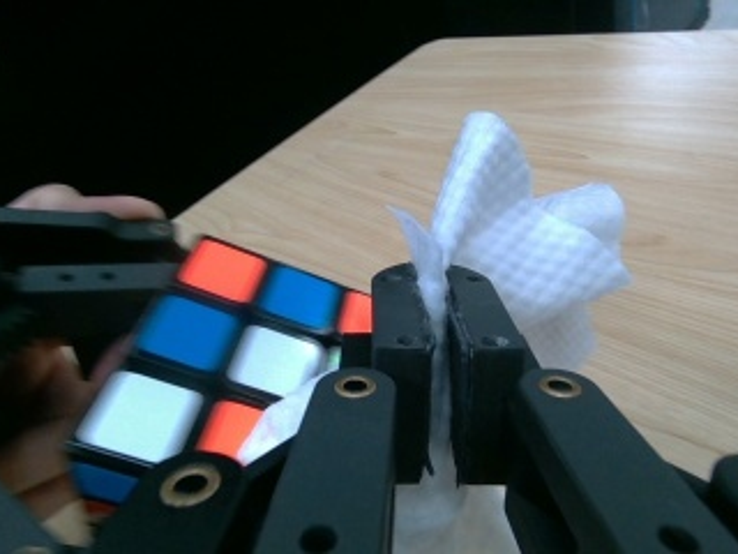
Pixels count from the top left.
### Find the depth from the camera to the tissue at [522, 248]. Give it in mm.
around 116 mm

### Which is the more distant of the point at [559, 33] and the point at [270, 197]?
the point at [559, 33]

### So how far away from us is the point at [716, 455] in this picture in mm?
around 168 mm

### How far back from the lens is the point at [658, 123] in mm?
around 318 mm

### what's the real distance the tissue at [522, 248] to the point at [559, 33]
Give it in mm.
around 1332 mm

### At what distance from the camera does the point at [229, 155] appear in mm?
around 976 mm

